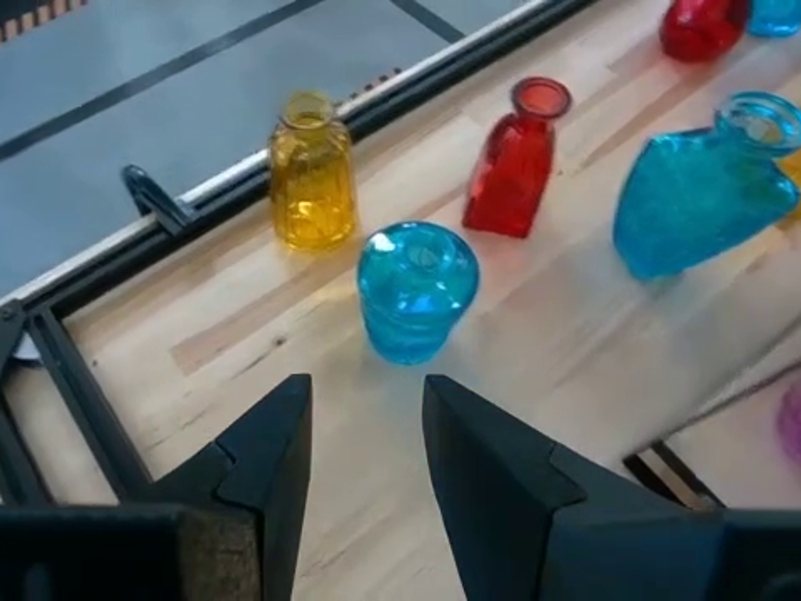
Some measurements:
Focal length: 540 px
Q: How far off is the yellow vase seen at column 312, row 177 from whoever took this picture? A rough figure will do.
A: 35 cm
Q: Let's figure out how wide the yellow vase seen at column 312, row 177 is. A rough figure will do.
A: 5 cm
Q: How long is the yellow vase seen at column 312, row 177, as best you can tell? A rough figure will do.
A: 11 cm
